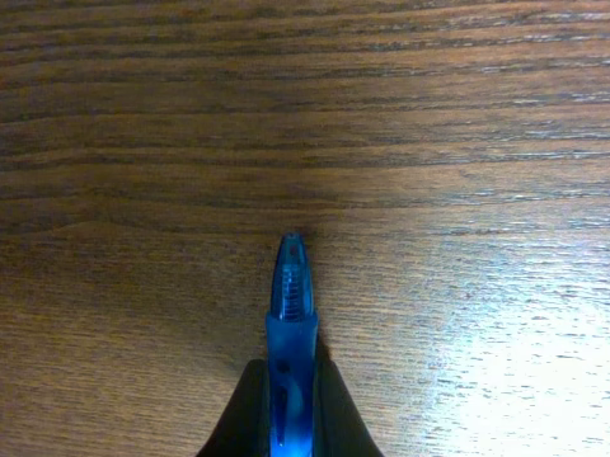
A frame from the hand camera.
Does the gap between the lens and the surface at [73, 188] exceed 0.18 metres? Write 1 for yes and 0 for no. 0
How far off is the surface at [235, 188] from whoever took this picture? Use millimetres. Maybe 85 millimetres.
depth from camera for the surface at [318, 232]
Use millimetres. The surface at [318, 232] sits about 86 millimetres away.
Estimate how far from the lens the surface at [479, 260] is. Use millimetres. That's 84 millimetres.
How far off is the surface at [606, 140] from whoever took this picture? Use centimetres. 7.4 centimetres.
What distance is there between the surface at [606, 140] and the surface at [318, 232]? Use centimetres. Best guess: 5.5 centimetres.
